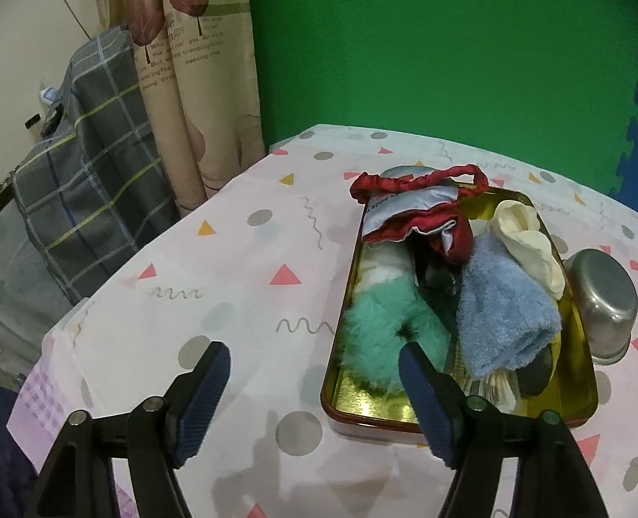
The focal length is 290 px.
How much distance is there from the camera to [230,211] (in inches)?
14.00

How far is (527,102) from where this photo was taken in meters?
0.324

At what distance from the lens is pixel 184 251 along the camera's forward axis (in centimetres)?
30.9

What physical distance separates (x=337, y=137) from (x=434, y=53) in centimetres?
24.4

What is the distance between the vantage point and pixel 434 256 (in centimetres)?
17.9

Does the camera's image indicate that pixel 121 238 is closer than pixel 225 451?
No

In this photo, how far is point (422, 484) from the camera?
125 millimetres

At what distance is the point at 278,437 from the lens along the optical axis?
16.0 cm

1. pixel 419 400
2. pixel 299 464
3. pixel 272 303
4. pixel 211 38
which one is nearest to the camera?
pixel 419 400

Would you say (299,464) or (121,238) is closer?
(299,464)

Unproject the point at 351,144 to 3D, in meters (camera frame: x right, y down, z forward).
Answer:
(0.057, -0.200, 0.466)

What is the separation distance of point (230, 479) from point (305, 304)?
0.493ft

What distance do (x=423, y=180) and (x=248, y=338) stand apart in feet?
0.598

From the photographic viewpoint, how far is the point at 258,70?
56.0 centimetres

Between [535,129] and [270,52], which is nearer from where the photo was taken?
[535,129]

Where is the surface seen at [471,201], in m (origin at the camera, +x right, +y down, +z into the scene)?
(0.163, -0.063, 0.270)

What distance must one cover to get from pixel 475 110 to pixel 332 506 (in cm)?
55.0

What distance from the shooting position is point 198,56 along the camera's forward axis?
0.330 m

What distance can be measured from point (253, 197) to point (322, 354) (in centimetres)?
24.8

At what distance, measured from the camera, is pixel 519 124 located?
0.356 metres

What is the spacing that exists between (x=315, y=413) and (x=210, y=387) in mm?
108

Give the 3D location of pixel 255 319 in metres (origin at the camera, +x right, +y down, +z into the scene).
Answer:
(-0.053, 0.050, 0.230)

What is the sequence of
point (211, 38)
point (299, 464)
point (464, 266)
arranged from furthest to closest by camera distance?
point (211, 38) > point (464, 266) > point (299, 464)
